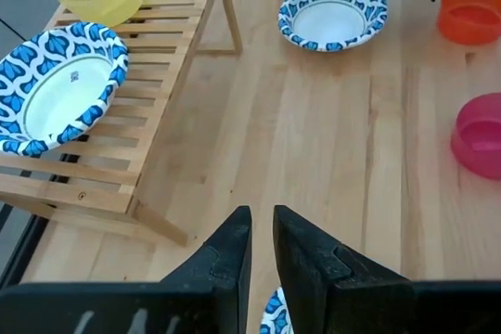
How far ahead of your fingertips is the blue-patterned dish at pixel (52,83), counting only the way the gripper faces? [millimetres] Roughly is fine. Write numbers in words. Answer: Three hundred nine millimetres
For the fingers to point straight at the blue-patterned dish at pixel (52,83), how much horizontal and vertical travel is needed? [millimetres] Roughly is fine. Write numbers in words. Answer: Two hundred fifty-four millimetres left and twenty-eight millimetres up
